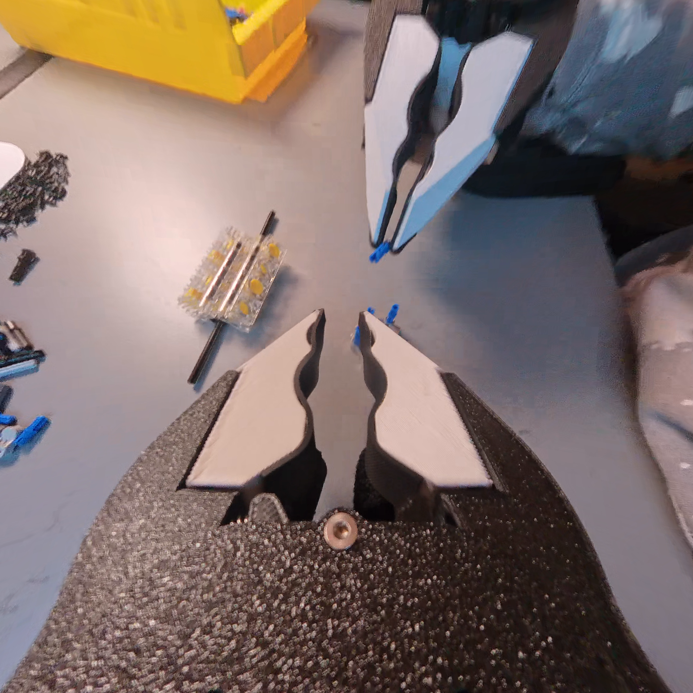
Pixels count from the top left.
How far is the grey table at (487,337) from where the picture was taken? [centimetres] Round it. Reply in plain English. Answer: From where the picture was taken, the grey table at (487,337) is about 21 centimetres away.
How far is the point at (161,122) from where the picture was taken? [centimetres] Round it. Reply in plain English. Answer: From where the picture was taken, the point at (161,122) is about 28 centimetres away.
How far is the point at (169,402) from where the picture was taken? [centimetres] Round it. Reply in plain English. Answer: From where the picture was taken, the point at (169,402) is about 17 centimetres away.
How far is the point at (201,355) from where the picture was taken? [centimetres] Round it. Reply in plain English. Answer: From where the picture was taken, the point at (201,355) is about 18 centimetres away.
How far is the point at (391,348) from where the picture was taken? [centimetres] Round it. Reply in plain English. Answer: From where the picture was taken, the point at (391,348) is about 11 centimetres away.
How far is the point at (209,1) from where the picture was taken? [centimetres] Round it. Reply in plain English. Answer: From where the picture was taken, the point at (209,1) is about 23 centimetres away.
